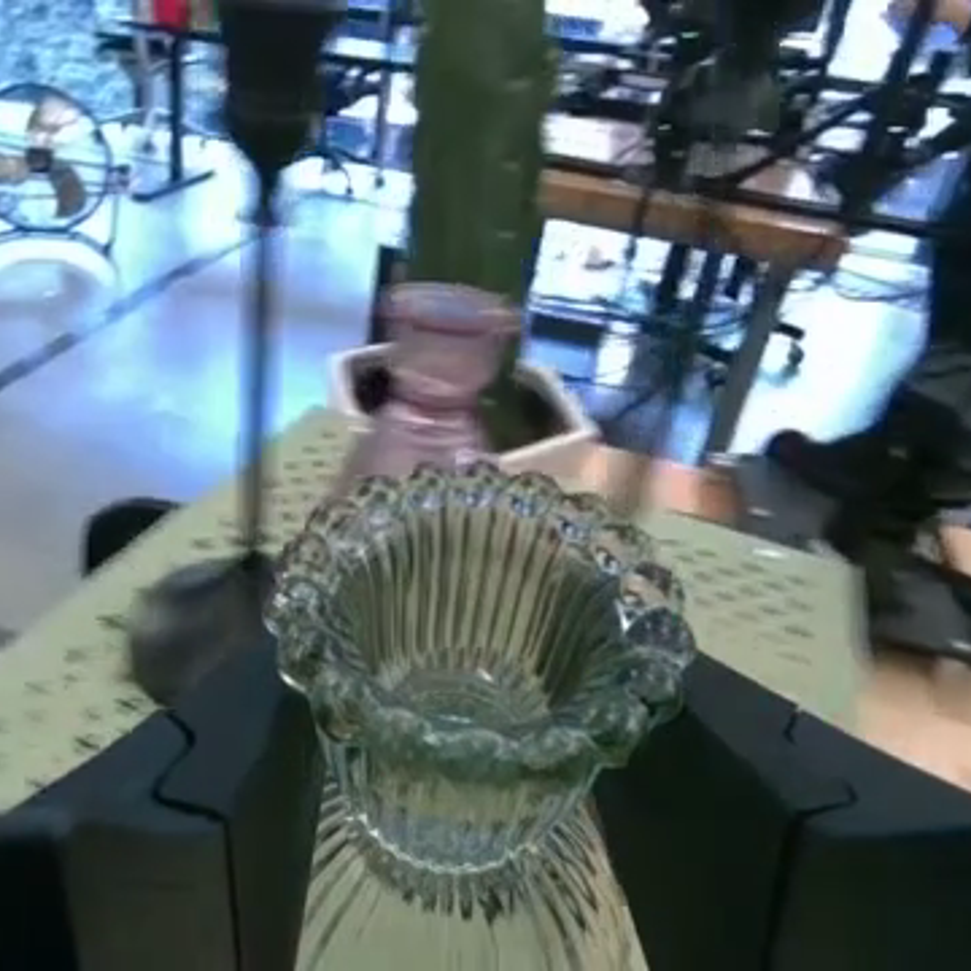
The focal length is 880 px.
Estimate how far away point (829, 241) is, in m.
1.543
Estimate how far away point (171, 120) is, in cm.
405.2
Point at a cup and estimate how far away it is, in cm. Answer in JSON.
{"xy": [435, 807], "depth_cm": 8.6}
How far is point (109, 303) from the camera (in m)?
2.953
